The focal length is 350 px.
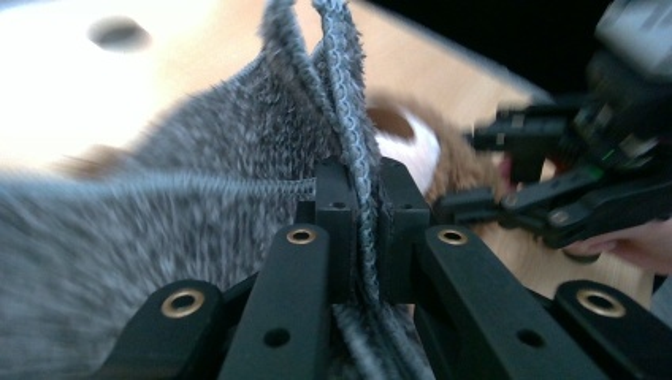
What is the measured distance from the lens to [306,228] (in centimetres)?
8.0

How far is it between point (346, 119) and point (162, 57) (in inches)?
12.13

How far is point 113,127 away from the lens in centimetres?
27.9

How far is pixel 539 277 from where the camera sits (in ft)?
0.856

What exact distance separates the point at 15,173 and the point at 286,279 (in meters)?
0.287

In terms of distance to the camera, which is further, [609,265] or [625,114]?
[609,265]

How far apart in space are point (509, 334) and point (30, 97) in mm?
377

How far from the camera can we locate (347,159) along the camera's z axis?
0.103 meters

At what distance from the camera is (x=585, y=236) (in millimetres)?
165

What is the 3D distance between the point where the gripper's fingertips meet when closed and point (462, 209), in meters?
0.100

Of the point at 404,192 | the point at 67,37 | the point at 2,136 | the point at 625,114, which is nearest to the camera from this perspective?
the point at 404,192

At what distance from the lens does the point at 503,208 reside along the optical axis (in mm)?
173

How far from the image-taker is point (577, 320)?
2.21 inches

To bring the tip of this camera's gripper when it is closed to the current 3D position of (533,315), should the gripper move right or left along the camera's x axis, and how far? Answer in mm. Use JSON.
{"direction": "right", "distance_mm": 26}

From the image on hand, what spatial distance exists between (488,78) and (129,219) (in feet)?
1.262

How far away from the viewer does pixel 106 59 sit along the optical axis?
1.055 ft

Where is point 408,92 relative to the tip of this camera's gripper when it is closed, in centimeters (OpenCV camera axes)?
(7.0, -9.8, 25.2)

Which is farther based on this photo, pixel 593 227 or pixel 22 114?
pixel 22 114

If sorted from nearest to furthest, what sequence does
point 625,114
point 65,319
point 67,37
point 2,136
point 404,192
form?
1. point 404,192
2. point 625,114
3. point 65,319
4. point 2,136
5. point 67,37

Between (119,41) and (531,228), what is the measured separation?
15.39 inches

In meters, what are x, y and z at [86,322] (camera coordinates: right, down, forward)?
(-0.144, 0.076, 0.197)

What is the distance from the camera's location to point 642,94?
5.94 inches

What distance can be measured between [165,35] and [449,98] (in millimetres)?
303

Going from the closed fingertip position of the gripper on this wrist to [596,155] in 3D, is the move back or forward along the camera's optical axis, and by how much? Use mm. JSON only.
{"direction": "forward", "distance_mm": 67}

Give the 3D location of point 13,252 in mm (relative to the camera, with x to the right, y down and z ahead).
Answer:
(-195, 38, 206)

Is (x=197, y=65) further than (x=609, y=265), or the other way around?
(x=197, y=65)

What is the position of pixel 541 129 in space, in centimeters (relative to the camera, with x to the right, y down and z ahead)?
(12.1, -3.6, 20.3)
